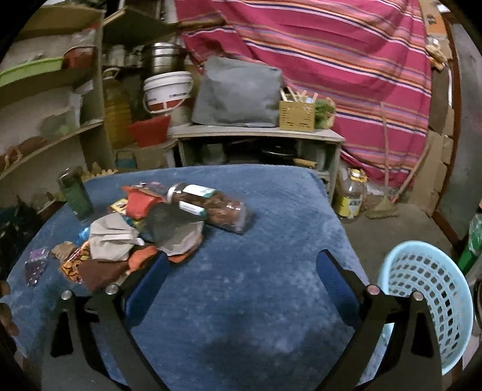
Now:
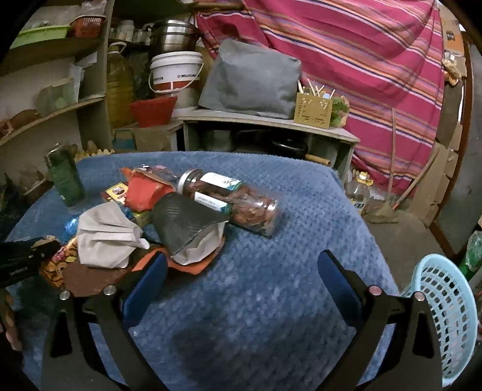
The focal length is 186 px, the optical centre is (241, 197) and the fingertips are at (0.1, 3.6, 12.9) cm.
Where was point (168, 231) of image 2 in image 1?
[156, 231]
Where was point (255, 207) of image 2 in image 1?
[224, 209]
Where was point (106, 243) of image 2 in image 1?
[112, 242]
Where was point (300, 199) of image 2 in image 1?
[271, 200]
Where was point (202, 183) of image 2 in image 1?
[185, 193]
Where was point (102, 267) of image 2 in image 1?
[109, 260]
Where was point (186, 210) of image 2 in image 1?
[169, 215]
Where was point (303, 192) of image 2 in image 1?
[274, 193]
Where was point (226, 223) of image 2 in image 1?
[204, 224]
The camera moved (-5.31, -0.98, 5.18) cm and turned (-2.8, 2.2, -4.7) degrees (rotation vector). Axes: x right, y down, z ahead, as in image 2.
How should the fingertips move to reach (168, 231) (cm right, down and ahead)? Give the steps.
In image 1: (156, 231)
Lens distortion: too large to triangulate
Depth ≈ 17.5 cm
Right of the camera ≈ -7.4 cm
Down from the camera ≈ 3.4 cm
From the fingertips = (right, down, depth) - fingertips = (-7.4, 3.4, 17.5) - (0.1, 3.6, 12.9) = (-7.5, -0.2, 4.6) cm
Between the fingers? no
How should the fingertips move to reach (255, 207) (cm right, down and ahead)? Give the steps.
In image 1: (224, 209)
Lens distortion: small
Corrected for the turn = (224, 209) rotated by (2.8, -2.2, 4.7) degrees = (216, 198)
Shift in x = 216 - 255 = -39 px
Pixels from centre = 216 - 241 = -25 px
Depth = (focal length × move right - pixels from centre × move ahead) / shift = (186 × (-5.31) - (-25) × 5.18) / (-39) = (-987.66 - (-129.5)) / (-39) = -858.16 / (-39) = 22.0 cm
Right of the camera ≈ 1.5 cm
Down from the camera ≈ 1.2 cm
From the fingertips = (right, down, depth) - fingertips = (1.5, 1.2, 22.0) - (0.1, 3.6, 12.9) = (1.4, -2.4, 9.1) cm
Between the fingers? no
